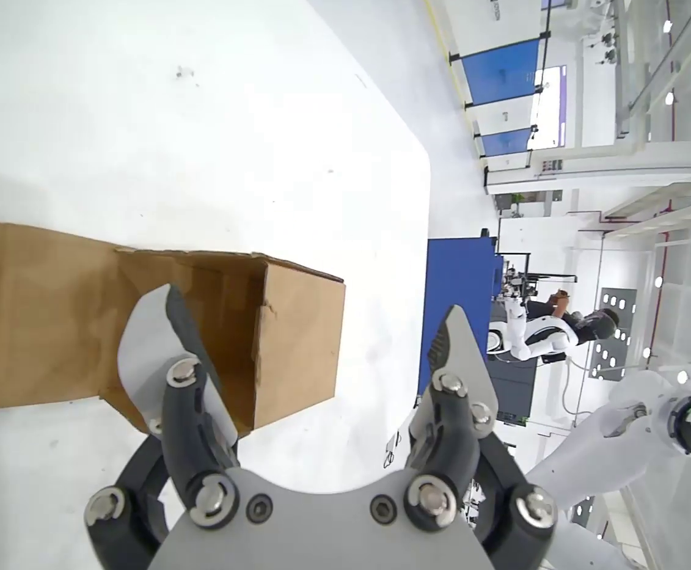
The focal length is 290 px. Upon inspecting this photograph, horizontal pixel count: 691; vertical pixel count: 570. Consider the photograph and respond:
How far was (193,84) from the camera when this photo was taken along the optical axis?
180mm

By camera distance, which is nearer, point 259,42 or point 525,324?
point 259,42

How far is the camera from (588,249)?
690.9 centimetres

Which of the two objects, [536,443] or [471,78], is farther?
[536,443]

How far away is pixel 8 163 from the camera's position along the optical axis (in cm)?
10.2

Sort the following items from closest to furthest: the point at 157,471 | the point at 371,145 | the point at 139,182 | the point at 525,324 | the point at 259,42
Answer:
the point at 157,471 → the point at 139,182 → the point at 259,42 → the point at 371,145 → the point at 525,324

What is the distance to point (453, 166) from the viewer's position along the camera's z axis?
418.4 cm

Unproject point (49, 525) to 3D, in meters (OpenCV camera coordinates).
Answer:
(-0.142, 0.116, 0.109)

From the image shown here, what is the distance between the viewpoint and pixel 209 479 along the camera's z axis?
0.187 feet

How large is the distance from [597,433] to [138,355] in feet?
1.89

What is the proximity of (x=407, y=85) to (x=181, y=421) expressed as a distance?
10.065ft

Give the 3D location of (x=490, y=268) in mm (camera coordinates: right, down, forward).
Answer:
(494, -56, 1040)

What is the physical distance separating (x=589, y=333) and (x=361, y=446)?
2.45 metres

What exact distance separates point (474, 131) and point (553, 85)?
7.661 feet

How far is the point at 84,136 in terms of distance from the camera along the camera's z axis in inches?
5.01

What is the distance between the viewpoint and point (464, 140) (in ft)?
15.66

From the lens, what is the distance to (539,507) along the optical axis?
66 mm

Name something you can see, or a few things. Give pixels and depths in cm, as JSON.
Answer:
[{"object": "carton", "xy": [301, 335], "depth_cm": 15.8}, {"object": "table", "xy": [123, 68], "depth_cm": 14.2}]
